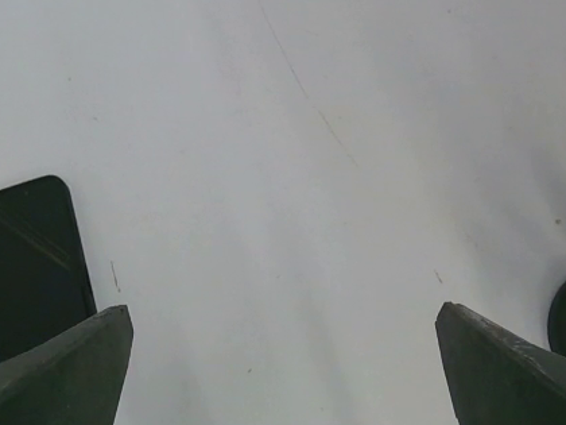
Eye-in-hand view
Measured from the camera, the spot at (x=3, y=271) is 38.9 cm away.
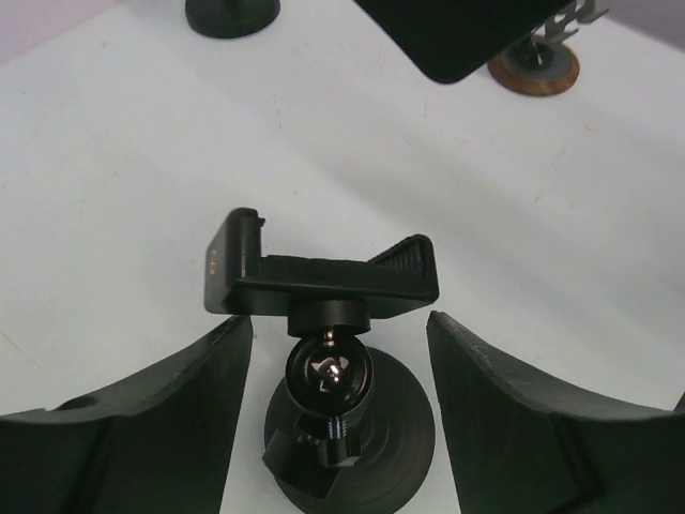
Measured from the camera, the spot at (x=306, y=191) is 38.2 cm away.
